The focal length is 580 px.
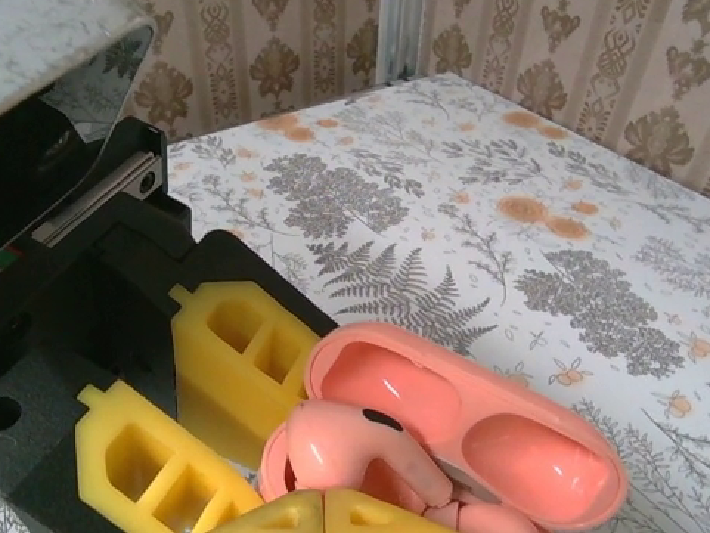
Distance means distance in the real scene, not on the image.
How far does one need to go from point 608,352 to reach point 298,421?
0.338m

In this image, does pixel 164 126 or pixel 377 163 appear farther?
pixel 164 126

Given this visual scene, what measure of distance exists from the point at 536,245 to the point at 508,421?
15.39 inches

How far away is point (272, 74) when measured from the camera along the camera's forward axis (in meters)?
0.715

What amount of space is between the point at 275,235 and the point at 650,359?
0.934ft

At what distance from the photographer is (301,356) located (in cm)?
12.1

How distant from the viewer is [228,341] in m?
0.121

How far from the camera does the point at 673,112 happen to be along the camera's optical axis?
1.793 feet

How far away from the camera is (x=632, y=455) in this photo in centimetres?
32.3

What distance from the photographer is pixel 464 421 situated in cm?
10.2

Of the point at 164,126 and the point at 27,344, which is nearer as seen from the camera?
the point at 27,344

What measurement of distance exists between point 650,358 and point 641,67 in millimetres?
308

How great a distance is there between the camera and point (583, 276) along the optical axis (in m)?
0.445

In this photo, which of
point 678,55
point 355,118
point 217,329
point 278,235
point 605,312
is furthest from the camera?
point 355,118

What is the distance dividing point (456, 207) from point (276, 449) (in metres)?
0.431

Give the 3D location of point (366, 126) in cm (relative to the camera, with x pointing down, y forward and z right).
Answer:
(-15.0, 63.2, 1.2)

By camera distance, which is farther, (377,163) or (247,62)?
(247,62)

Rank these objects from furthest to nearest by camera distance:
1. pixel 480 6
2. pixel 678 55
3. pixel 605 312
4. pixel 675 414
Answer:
pixel 480 6
pixel 678 55
pixel 605 312
pixel 675 414

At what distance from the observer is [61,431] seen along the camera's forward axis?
0.090m

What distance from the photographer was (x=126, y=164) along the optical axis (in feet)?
0.437

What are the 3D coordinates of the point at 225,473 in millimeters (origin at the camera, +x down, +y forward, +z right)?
(37, 101, -24)

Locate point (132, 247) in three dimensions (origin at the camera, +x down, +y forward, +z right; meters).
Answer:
(-0.004, 0.113, -0.045)
